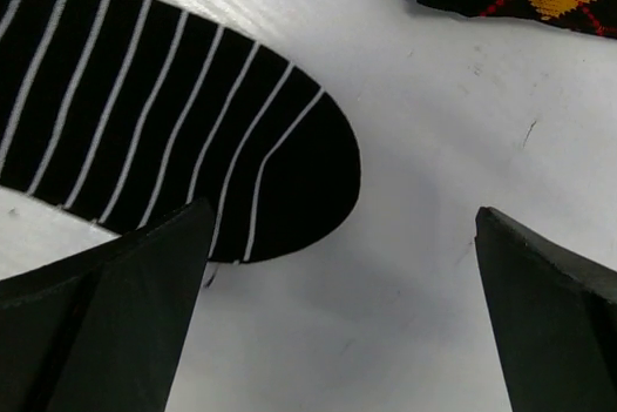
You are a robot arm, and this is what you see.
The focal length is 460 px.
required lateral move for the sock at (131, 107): left
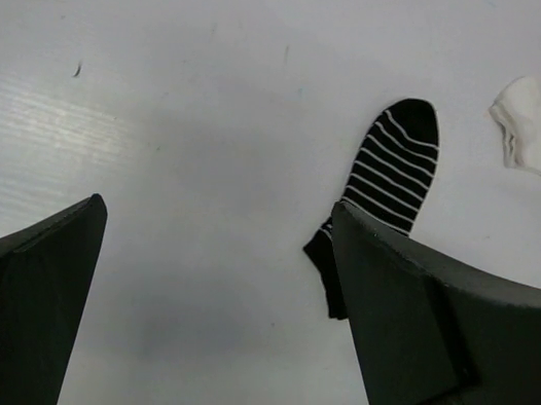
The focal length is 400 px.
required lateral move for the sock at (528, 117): right
